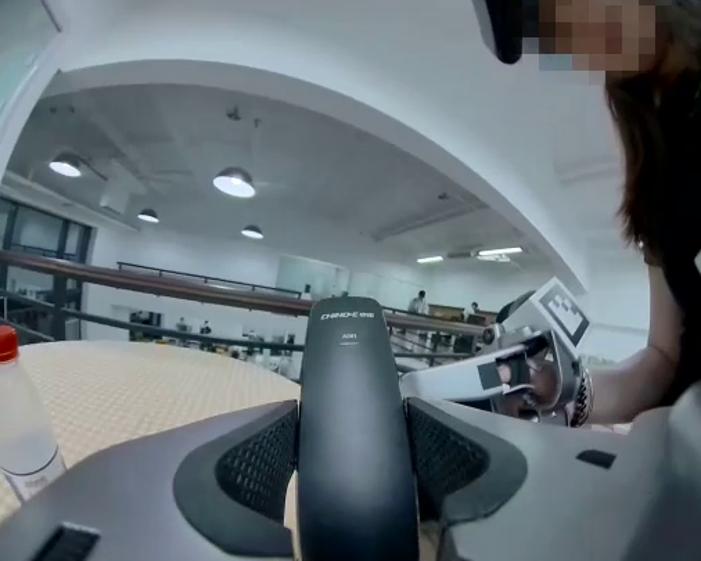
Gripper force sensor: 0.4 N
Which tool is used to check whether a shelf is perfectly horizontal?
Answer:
A spirit level
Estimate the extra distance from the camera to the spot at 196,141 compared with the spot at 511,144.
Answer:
1.27 metres.
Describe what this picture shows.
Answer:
A dark, rounded object with white lettering stands between the gripper's grey jaws in front of a round table and a railing, with a person holding another device on the right and a large white indoor space behind.
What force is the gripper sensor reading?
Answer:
The gripper force sensor reads 0.4 N.
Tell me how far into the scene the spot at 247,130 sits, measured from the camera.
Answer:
2.75 metres.
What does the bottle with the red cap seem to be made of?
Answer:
Clear plastic
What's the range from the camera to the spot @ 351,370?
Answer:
0.10 metres.
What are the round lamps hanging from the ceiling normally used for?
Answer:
They are used to light up the room.
